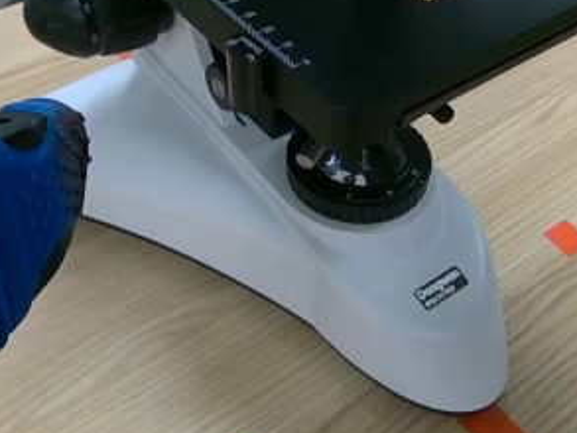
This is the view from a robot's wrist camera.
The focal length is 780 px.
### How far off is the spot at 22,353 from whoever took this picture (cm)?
37.1

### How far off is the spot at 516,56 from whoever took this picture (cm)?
24.3

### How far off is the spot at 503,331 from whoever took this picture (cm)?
34.3

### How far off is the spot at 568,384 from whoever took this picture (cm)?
36.1

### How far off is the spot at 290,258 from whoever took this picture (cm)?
34.6

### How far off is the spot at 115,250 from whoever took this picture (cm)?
41.1

